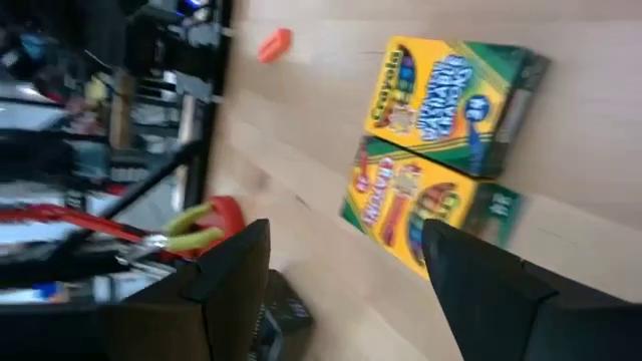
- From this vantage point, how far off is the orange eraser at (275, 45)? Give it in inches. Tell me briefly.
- Measured from the camera, the orange eraser at (275, 45) is 15.6 inches away.
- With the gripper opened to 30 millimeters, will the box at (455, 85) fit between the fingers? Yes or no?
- No.
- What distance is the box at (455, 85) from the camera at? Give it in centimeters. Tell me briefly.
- The camera is separated from the box at (455, 85) by 19.5 centimeters.
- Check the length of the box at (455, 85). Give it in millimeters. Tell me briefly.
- The estimate for the length of the box at (455, 85) is 100 millimeters.
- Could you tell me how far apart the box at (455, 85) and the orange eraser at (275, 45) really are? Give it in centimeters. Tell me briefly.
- The distance of the box at (455, 85) from the orange eraser at (275, 45) is about 26.4 centimeters.
